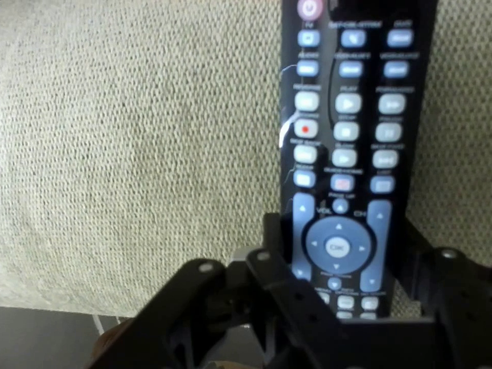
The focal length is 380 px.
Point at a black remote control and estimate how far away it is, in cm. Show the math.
Position in the image: (346, 154)
Edges: (281, 157), (412, 159)
Size in the image = sqrt((412 - 281)^2 + (159 - 157)^2) = 131 px
True size ≈ 4.7 cm
Depth = focal length * true size / size in the image = 380 * 4.7 / 131 = 13.6 cm
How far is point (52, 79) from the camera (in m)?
0.22
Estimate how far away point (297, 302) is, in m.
0.09
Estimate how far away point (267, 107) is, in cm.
17.9
